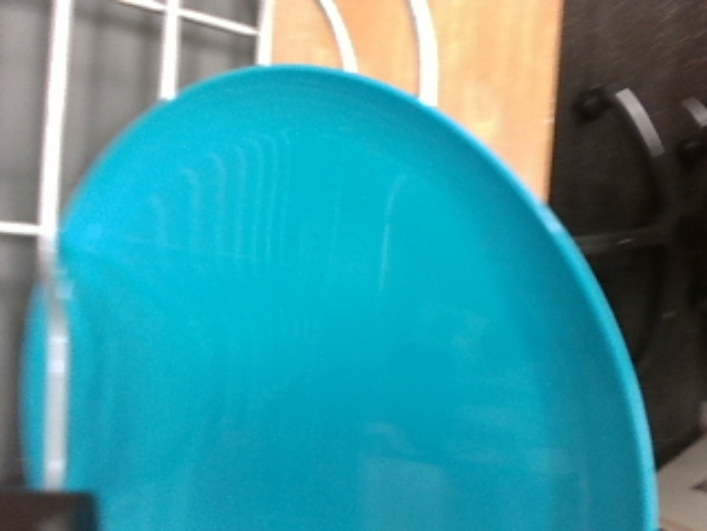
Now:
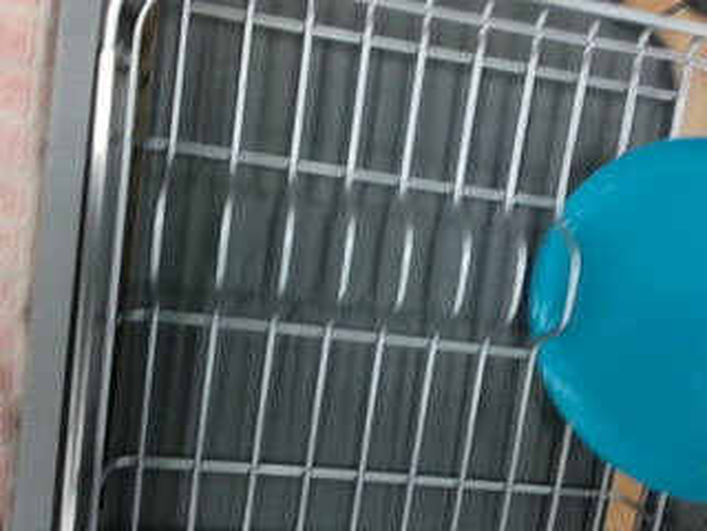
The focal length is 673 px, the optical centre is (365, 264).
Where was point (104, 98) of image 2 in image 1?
out of view
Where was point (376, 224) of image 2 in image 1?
out of view
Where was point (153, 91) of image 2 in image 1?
out of view
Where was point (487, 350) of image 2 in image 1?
out of view
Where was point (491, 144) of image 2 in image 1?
out of view
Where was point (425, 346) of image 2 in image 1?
out of view
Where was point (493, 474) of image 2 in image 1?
out of view
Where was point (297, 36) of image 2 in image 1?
out of view
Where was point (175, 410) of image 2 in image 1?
out of view
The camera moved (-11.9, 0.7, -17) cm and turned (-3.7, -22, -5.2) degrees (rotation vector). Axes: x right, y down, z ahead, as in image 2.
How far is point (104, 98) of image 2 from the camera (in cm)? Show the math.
In image 1: out of view, so can't triangulate
Depth ≈ 27.2 cm
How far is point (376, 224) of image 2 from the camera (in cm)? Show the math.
In image 1: out of view, so can't triangulate
Depth ≈ 38.9 cm
